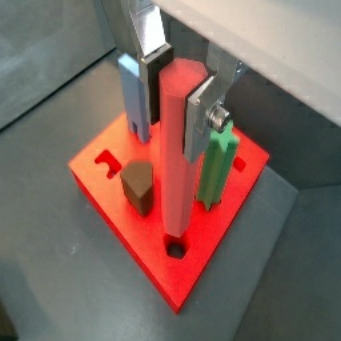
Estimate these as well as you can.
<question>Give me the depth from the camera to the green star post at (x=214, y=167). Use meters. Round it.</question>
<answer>Roughly 0.24 m.</answer>
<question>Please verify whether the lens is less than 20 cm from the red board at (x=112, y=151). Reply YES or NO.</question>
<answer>NO</answer>
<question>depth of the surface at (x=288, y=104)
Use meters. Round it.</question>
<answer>Roughly 0.33 m from the viewpoint.</answer>
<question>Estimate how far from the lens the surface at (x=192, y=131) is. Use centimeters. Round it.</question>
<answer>Somewhere near 13 cm.</answer>
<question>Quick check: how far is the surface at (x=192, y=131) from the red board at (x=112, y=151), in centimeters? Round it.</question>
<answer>Just about 23 cm.</answer>
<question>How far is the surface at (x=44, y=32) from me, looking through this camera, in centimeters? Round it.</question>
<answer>Around 46 cm.</answer>
